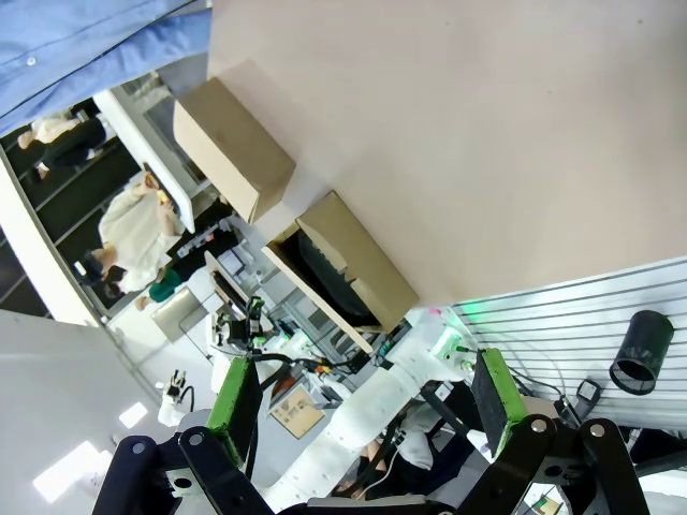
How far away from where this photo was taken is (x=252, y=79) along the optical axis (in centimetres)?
57.3

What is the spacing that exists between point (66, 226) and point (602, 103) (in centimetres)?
714.4

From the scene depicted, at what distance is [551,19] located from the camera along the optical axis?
215mm

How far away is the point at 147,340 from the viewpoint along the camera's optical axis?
18.578 ft

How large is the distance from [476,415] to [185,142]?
2.27 metres

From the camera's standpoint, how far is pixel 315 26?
394 mm

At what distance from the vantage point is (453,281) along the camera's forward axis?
22.01 inches

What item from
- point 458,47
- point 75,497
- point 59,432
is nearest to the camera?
point 458,47

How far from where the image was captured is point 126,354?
5498 mm

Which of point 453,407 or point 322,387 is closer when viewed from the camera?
point 453,407

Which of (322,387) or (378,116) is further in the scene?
(322,387)

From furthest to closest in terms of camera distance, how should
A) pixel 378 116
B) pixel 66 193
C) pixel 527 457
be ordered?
pixel 66 193 → pixel 378 116 → pixel 527 457

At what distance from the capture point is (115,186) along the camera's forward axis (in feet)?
19.14

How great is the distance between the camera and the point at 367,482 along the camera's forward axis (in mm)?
2461

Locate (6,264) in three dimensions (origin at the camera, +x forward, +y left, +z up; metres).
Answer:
(4.683, 5.461, 0.038)

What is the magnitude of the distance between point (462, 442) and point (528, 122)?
308.2cm

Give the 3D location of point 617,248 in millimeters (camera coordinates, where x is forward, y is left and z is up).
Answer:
(304, -258, 17)

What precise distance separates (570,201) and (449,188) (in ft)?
0.49

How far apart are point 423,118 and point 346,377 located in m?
2.45

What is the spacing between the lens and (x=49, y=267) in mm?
5119

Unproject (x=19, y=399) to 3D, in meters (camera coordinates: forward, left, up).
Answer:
(2.172, 2.519, -1.037)

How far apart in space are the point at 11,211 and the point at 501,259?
7454 millimetres

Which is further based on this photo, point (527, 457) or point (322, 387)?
point (322, 387)
